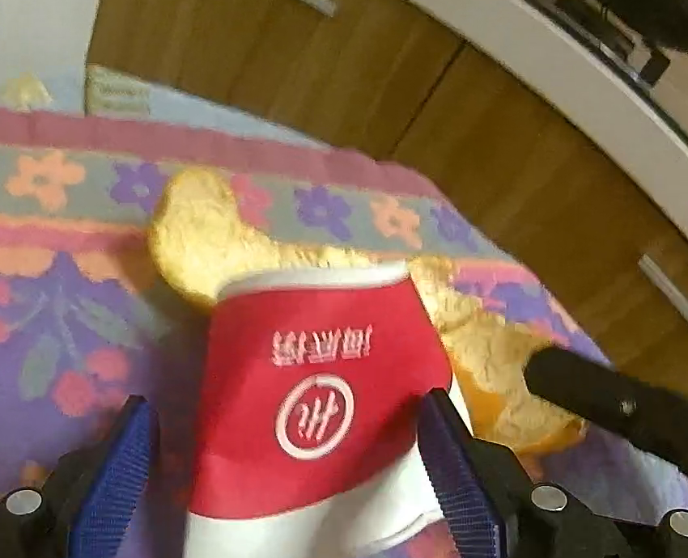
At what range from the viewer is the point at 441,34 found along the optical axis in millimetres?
368

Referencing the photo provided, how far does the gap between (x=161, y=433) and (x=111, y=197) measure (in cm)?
8.9

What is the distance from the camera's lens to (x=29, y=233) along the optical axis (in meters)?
0.138

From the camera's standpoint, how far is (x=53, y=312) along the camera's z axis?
128mm

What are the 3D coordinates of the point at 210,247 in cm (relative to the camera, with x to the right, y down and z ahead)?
(-3.8, -0.9, 13.9)

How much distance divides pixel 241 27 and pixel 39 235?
0.378 metres

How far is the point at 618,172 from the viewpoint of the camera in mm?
362

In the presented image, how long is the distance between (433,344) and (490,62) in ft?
1.059

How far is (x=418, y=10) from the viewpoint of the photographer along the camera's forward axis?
363 mm

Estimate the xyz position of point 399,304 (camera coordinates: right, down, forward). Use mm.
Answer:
(13, 6, 113)

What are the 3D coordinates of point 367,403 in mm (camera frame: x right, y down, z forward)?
(6, 29, 114)

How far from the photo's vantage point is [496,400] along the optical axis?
15.0 cm

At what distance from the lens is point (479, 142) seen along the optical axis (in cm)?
40.6

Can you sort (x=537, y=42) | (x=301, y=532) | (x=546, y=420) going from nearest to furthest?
(x=301, y=532), (x=546, y=420), (x=537, y=42)

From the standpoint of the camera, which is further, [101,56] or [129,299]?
[101,56]

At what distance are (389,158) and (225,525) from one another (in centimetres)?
39.9

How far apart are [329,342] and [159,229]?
0.064 metres

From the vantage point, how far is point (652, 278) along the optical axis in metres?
0.382

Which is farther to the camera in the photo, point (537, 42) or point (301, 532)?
point (537, 42)

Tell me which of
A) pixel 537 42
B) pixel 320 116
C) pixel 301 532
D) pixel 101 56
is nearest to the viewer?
pixel 301 532

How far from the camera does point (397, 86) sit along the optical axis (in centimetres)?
41.0

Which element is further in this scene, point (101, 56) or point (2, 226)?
point (101, 56)
